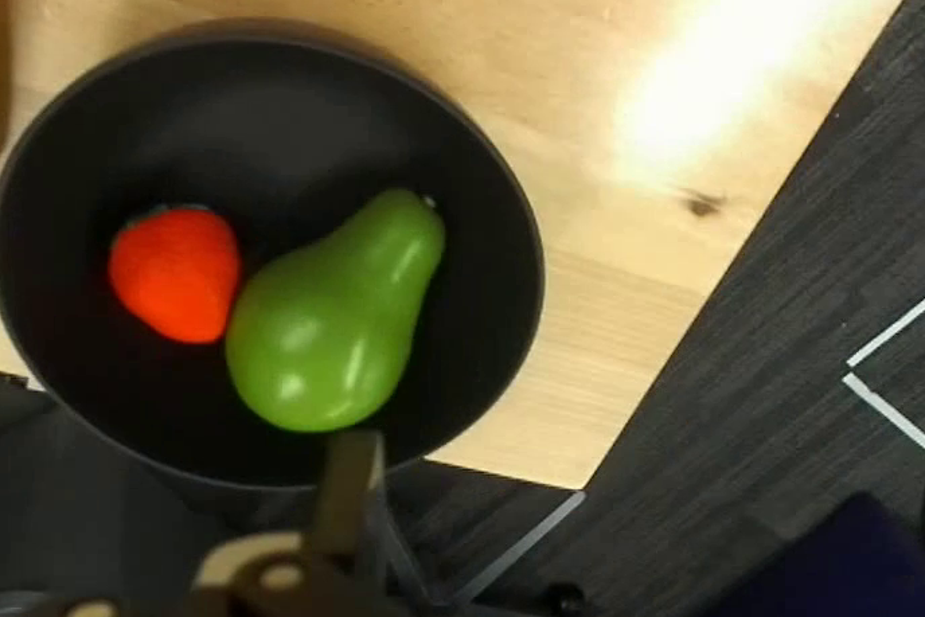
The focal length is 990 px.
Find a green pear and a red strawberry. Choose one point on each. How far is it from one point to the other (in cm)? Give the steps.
Green pear: at (334, 321), depth ≈ 35.9 cm
Red strawberry: at (174, 274), depth ≈ 36.2 cm
Difference in the image plane ≈ 6.2 cm
Depth difference = 36.2 - 35.9 = 0.3 cm
Distance = sqrt(difference in the image plane^2 + depth difference^2) = sqrt(6.2^2 + 0.3^2) = 6.2 cm
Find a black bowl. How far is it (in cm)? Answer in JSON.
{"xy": [250, 106], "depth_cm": 35.0}
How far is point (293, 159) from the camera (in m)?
0.366
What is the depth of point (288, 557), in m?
0.115
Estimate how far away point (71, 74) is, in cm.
34.3
